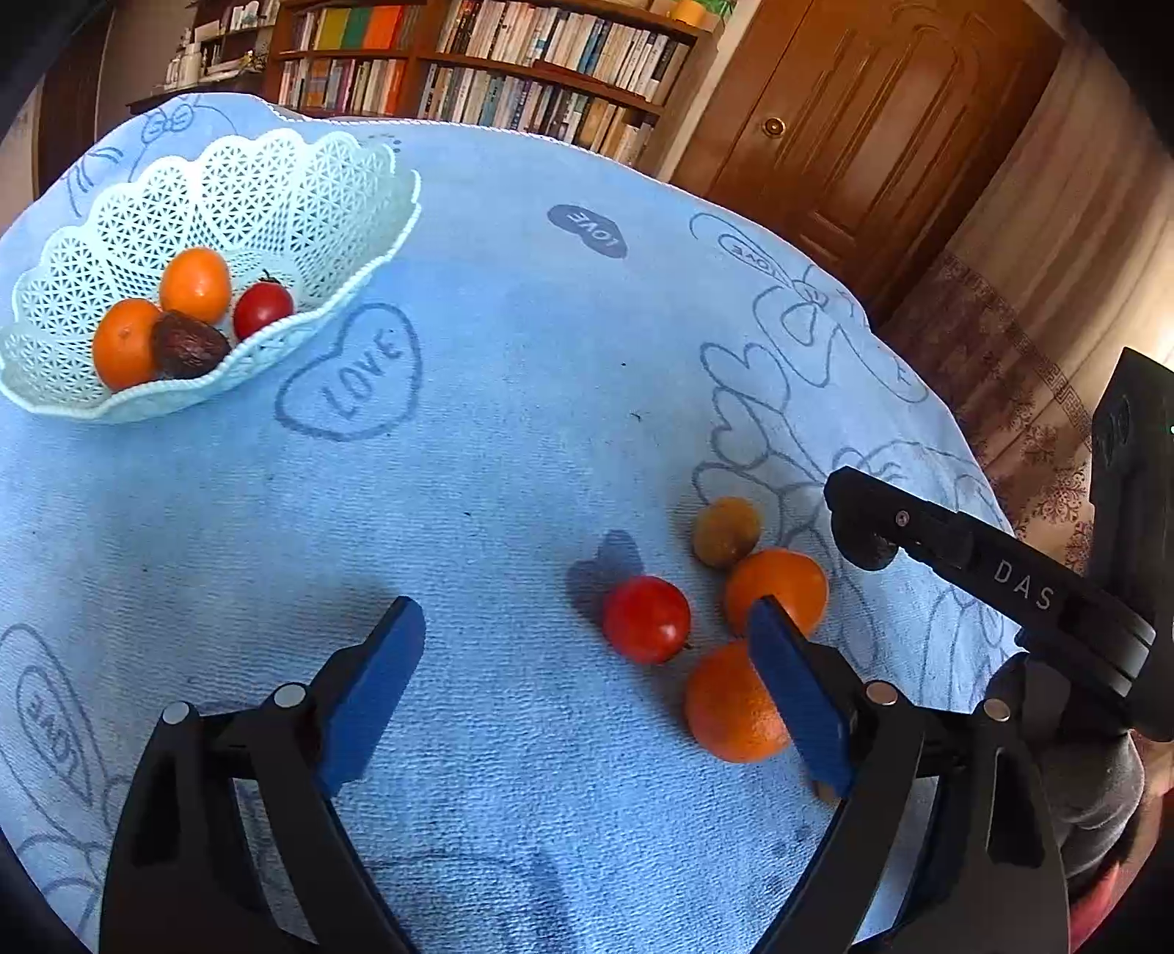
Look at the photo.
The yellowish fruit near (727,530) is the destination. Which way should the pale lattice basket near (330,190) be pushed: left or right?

Right.

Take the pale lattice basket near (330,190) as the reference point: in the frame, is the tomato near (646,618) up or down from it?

Down.

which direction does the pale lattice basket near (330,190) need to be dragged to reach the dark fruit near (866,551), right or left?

Right.

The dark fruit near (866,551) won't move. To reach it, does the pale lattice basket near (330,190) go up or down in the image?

Down.

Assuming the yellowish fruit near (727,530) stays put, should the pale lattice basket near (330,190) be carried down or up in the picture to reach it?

Down.

